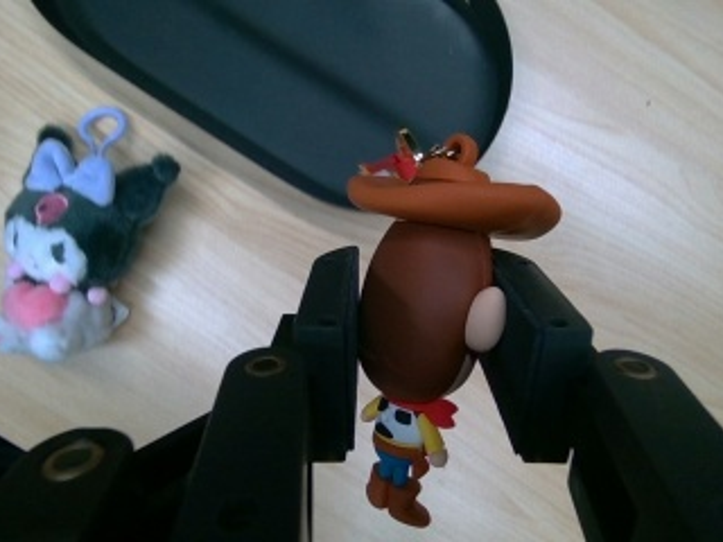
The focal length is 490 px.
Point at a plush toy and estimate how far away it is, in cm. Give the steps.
Position in the image: (82, 208)
Edge pixels: (34, 355), (121, 111)
Apparent size = sqrt((121 - 34)^2 + (355 - 111)^2) = 259 px
True size: about 14.6 cm
Depth = focal length * true size / apparent size = 490 * 14.6 / 259 = 27.6 cm
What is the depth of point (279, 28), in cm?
29.1
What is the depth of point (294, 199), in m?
0.299
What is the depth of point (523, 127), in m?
0.297
